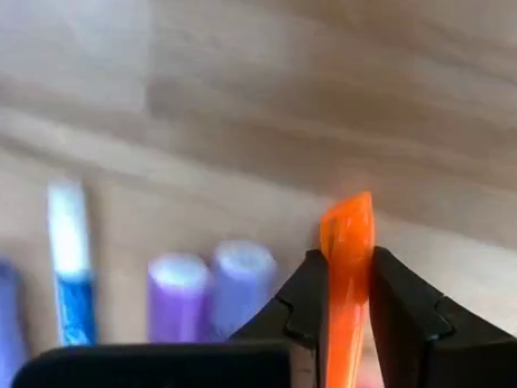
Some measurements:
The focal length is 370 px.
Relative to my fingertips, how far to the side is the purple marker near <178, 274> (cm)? For the purple marker near <178, 274>: 5.0 centimeters to the left.
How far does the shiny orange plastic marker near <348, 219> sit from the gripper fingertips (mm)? Estimated at 15 millimeters.
